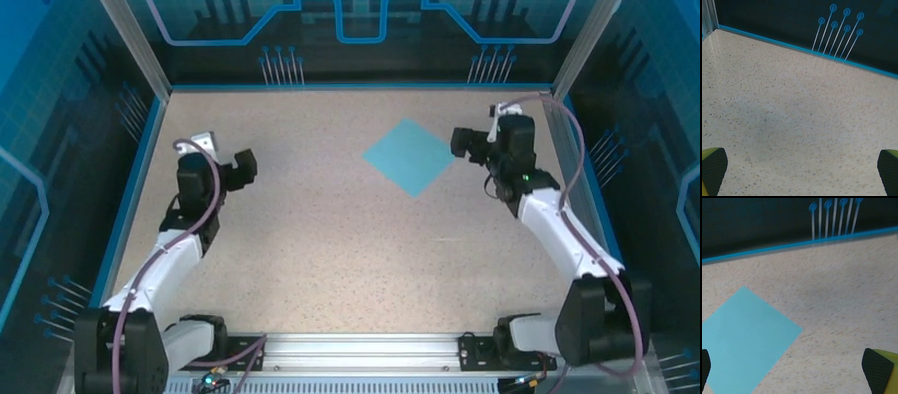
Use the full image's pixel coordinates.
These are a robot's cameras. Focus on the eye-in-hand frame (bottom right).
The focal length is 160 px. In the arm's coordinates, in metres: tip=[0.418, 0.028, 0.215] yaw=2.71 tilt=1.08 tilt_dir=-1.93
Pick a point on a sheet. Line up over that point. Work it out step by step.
Sheet: at (740, 339)
Going straight down, the gripper lands at: (804, 390)
Offset right in the image ≈ -0.124 m
Offset up in the image ≈ 0.094 m
Image right, in the arm's axes = (cos(yaw), sin(yaw)) = (cos(2.71), sin(2.71)) = (-0.908, 0.418)
Image up, in the arm's axes = (-sin(yaw), cos(yaw)) = (-0.418, -0.908)
Move = offset right * image right + offset up * image up = -0.124 * (-0.908, 0.418) + 0.094 * (-0.418, -0.908) = (0.073, -0.137) m
Goal = tip + move = (0.418, 0.028) + (0.073, -0.137) = (0.491, -0.109) m
Length of the move = sqrt(0.073^2 + (-0.137)^2) = 0.155 m
Lined up already (within 0.02 m)? 0.155 >= 0.02, so no
